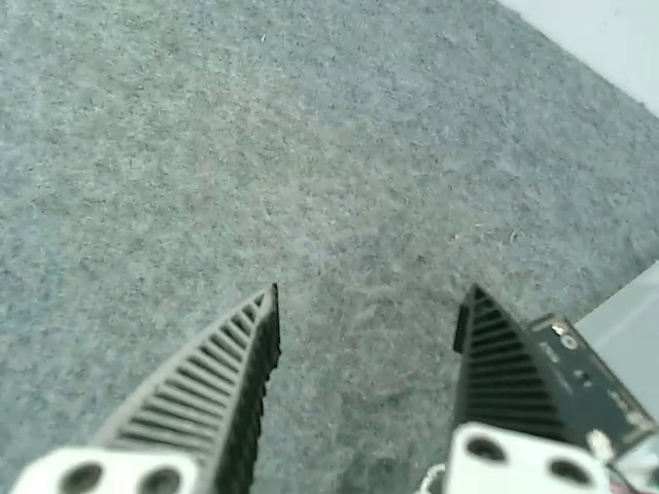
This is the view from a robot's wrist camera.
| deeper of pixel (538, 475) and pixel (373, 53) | pixel (373, 53) |
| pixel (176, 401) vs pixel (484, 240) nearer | pixel (176, 401) |
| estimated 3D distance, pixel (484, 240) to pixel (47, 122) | 0.24 m |
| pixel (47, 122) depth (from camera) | 0.22 m |
